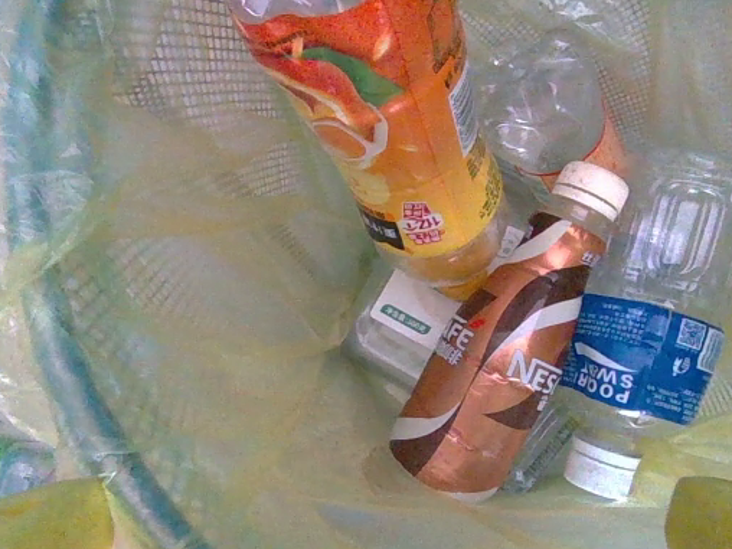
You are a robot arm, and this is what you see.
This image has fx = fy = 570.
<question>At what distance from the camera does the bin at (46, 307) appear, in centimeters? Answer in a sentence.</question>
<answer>The camera sees the bin at (46, 307) at a depth of 9.8 cm.</answer>
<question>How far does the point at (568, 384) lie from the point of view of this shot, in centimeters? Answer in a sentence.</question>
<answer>Measured from the camera, the point at (568, 384) is 26.7 cm away.</answer>
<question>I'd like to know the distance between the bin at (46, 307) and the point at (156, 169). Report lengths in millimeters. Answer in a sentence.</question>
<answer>The vector from the bin at (46, 307) to the point at (156, 169) has a length of 58 mm.</answer>
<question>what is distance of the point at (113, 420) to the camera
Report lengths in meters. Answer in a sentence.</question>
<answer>In this image, the depth of the point at (113, 420) is roughly 0.093 m.</answer>
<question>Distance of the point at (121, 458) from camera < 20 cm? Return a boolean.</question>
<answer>true</answer>
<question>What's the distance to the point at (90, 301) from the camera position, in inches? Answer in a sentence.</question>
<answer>The z-distance from the camera to the point at (90, 301) is 4.0 in.</answer>
